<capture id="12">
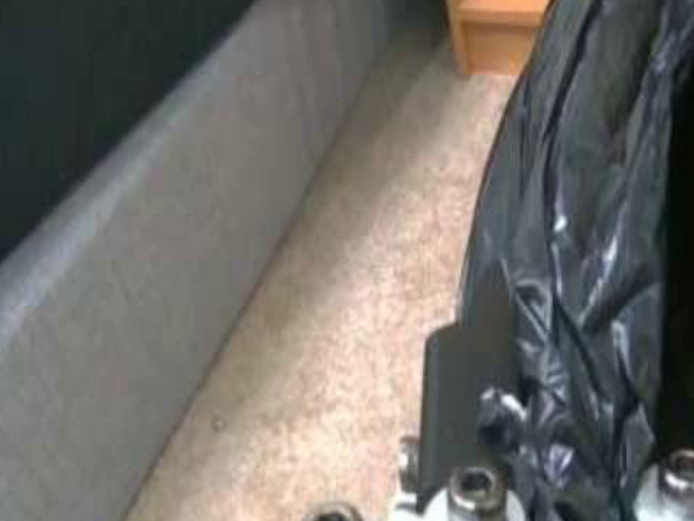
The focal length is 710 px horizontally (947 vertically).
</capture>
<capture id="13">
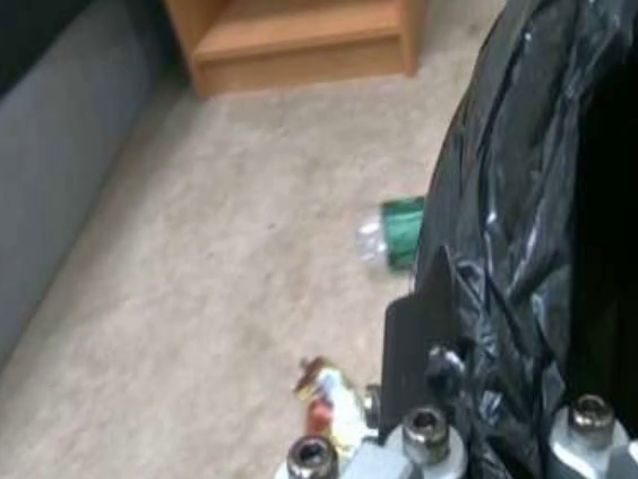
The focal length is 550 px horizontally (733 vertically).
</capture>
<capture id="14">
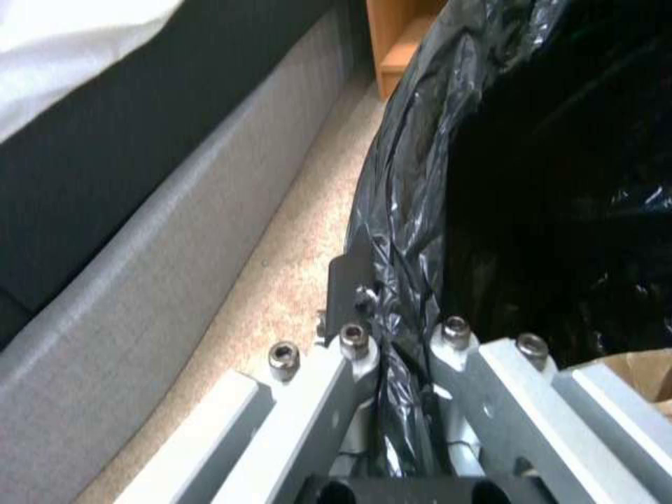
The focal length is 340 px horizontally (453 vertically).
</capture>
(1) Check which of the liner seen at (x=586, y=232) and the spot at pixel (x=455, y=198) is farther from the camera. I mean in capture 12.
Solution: The spot at pixel (x=455, y=198).
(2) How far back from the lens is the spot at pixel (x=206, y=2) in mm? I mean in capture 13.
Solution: 1077 mm.
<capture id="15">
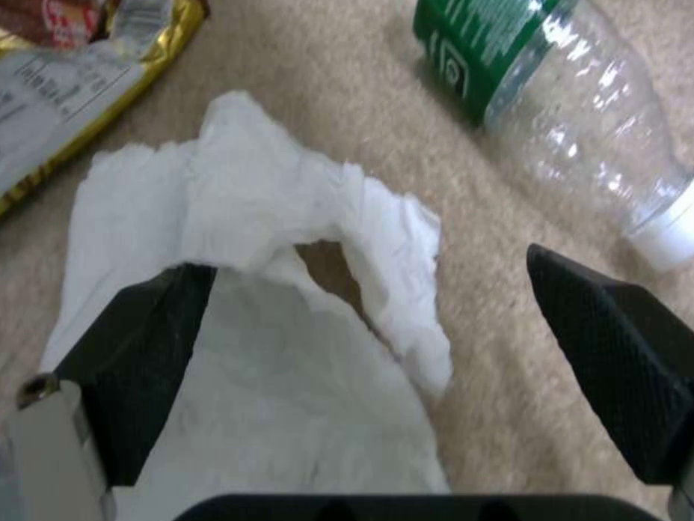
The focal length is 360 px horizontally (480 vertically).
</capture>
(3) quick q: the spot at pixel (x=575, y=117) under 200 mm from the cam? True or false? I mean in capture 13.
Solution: True.
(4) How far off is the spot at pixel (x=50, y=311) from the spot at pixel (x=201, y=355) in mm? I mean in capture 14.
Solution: 212 mm.
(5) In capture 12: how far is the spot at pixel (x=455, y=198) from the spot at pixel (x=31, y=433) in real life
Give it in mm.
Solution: 421 mm.
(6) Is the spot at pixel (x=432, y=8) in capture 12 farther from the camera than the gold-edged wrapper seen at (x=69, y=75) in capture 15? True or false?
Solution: True.
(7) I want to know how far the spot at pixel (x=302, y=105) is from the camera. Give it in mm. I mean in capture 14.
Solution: 739 mm.
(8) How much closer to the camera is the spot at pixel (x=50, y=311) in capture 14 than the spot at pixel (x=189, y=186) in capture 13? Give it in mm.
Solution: 516 mm.
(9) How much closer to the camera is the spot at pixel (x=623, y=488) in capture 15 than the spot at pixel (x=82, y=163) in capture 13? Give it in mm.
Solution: 789 mm.
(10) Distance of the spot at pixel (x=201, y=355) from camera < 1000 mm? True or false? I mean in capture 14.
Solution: True.
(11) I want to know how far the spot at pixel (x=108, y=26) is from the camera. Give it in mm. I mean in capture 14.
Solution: 370 mm.
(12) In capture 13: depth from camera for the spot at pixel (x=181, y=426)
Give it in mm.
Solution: 608 mm.
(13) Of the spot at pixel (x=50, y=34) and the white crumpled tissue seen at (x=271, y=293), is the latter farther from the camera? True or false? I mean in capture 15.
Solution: False.
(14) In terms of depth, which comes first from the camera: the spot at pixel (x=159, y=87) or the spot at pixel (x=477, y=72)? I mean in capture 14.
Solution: The spot at pixel (x=477, y=72).
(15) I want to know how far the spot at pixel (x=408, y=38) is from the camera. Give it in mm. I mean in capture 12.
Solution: 951 mm.
